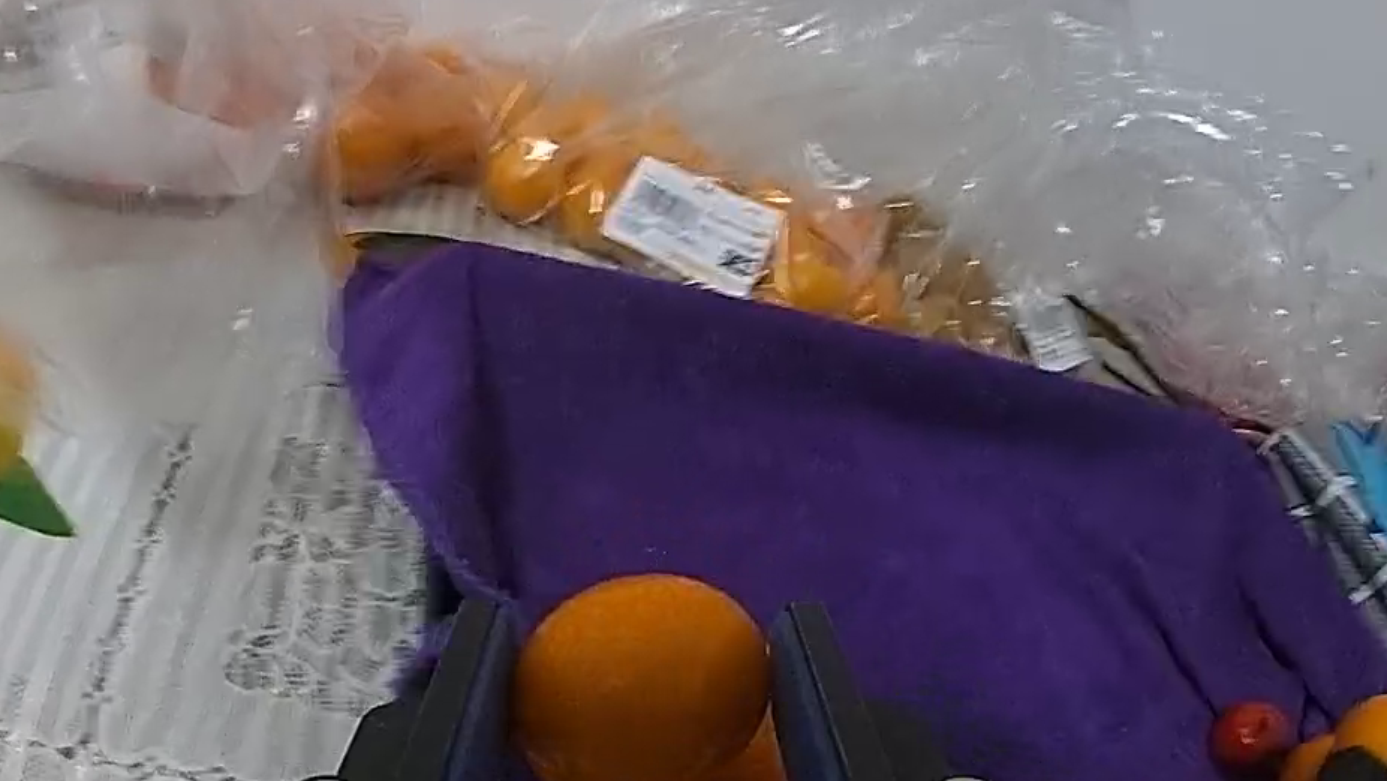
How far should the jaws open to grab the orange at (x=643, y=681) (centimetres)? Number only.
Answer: 3.4
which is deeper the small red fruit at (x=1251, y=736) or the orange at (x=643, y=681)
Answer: small red fruit
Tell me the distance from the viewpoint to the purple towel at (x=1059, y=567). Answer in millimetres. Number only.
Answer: 278
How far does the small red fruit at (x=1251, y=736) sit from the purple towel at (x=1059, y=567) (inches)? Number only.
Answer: 3.5
